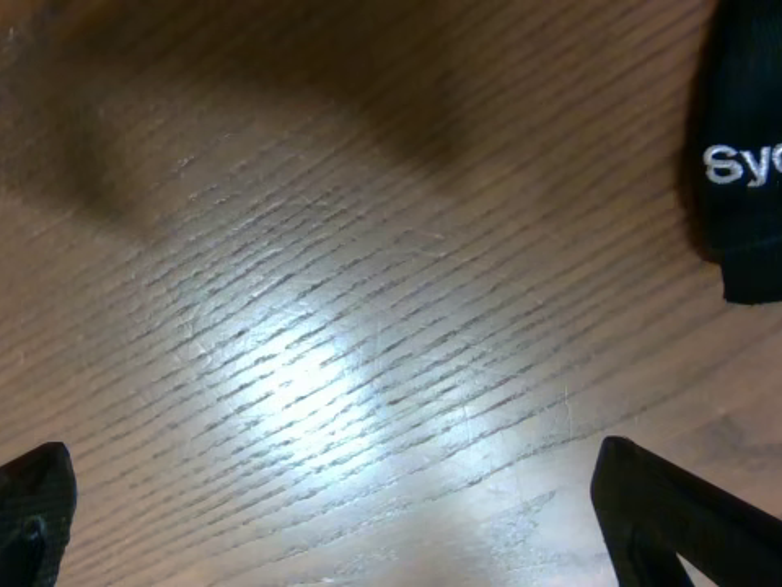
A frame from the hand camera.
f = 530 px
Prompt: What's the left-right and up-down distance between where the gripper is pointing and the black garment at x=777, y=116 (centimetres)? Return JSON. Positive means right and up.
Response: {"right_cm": 10, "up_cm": 6}

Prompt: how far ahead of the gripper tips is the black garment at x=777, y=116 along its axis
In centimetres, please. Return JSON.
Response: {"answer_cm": 5}

